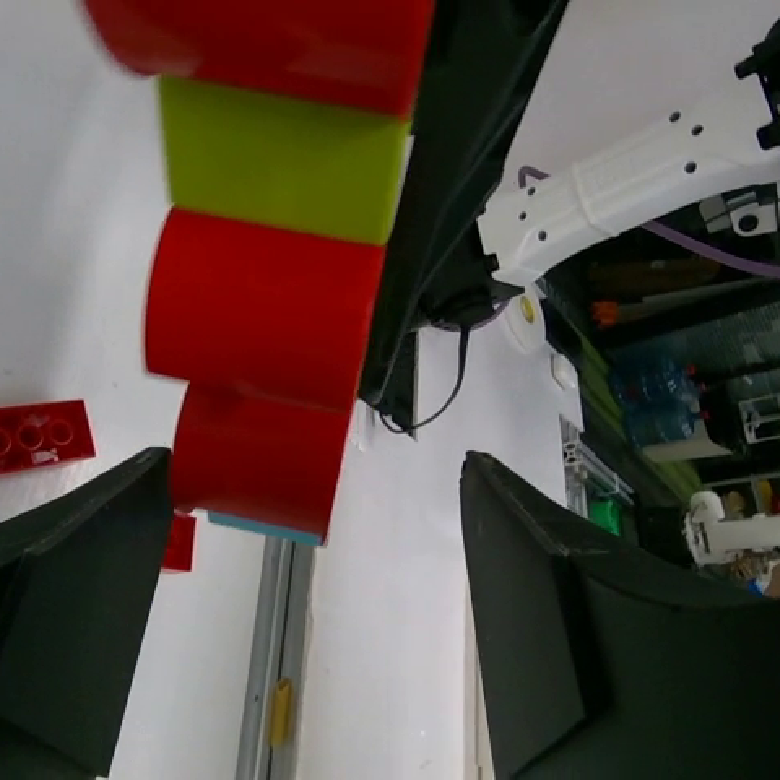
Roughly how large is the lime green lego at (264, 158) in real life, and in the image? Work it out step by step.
Actual span ≈ 3.2 cm
Edges: (167, 141), (398, 183)
Apparent span = sqrt((398 - 167)^2 + (183 - 141)^2) = 235 px
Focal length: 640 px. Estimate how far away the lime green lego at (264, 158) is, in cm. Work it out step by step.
Distance = focal length * actual span / apparent span = 640 * 3.2 / 235 = 8.7 cm
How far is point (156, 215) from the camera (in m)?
0.437
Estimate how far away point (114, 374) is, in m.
0.380
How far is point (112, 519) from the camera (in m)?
0.109
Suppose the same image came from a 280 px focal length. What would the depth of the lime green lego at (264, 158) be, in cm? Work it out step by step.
Distance = focal length * actual span / apparent span = 280 * 3.2 / 235 = 3.8 cm
